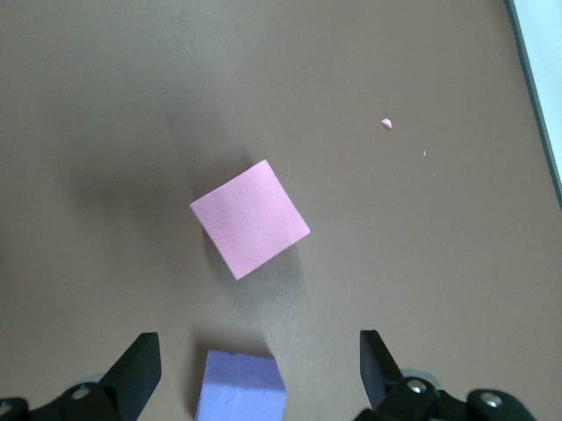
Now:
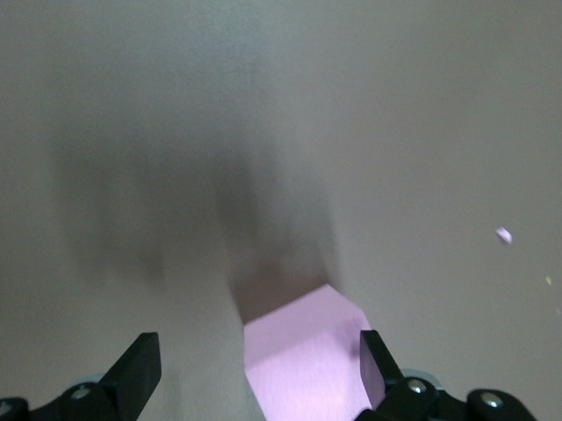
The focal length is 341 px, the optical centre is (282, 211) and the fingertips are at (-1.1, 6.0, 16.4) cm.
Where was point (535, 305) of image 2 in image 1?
[416, 173]
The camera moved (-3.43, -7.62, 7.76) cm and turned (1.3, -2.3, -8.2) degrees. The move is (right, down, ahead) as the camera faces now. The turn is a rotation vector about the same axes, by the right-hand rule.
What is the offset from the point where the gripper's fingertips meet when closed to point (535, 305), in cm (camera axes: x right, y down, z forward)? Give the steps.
In image 1: (416, 173)
Lens distortion: small
With the camera's turn undone = (416, 173) rotated by (-1.3, 2.3, 8.2) degrees = (435, 201)
Parallax in y = 201 - 305 = -104 px
Pixels from centre = 201 - 211 = -10 px
Depth = (focal length * move down - pixels from centre * move ahead) / parallax = (341 * (-7.62) - (-10) * 7.76) / (-104) = (-2598.42 - (-77.6)) / (-104) = -2520.82 / (-104) = 24.2 cm
Right of the camera ≈ 18.1 cm
Down from the camera ≈ 6.8 cm
Offset = (right, down, depth) - fingertips = (18.1, 6.8, 24.2) - (-1.1, 6.0, 16.4) = (19.2, 0.8, 7.8) cm
Would the fingertips close on that exact spot? no
